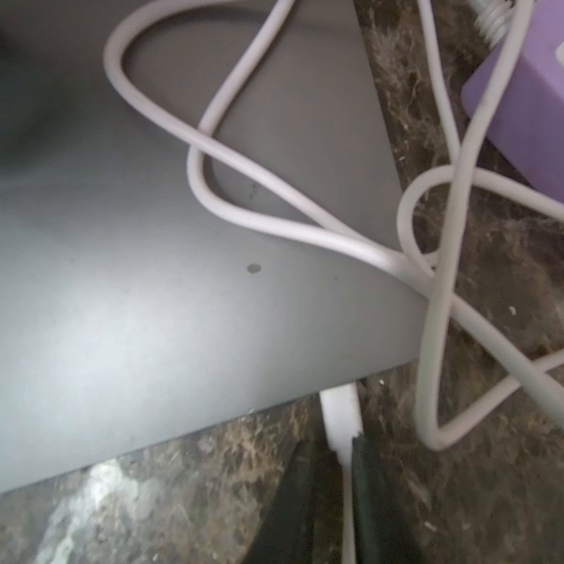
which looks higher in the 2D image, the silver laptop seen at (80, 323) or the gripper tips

the silver laptop seen at (80, 323)

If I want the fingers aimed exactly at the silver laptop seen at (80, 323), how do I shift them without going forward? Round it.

left 3 inches and up 1 inch

